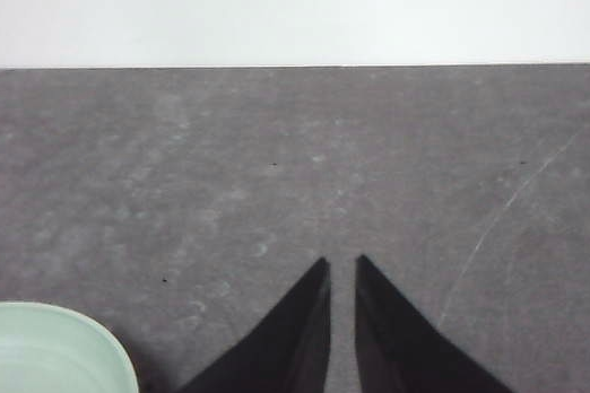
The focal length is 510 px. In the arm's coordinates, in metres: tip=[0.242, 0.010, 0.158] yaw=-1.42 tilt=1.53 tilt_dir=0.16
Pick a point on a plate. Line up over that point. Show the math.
Plate: at (43, 357)
Going straight down, the gripper lands: below the image
Gap right in the image ≈ -0.169 m
Gap up in the image ≈ 0.104 m
Image right, in the arm's axes = (cos(yaw), sin(yaw)) = (cos(-1.42), sin(-1.42)) = (0.150, -0.989)
Image up, in the arm's axes = (-sin(yaw), cos(yaw)) = (0.989, 0.150)
Move = gap right × image right + gap up × image up = -0.169 × (0.150, -0.989) + 0.104 × (0.989, 0.150) = (0.078, 0.183) m
New position = tip + move = (0.242, 0.010) + (0.078, 0.183) = (0.320, 0.193) m
Length of the move = √(0.078² + 0.183²) = 0.199 m
Lined up to begin with (within 0.02 m)? 0.199 ≥ 0.02, so no
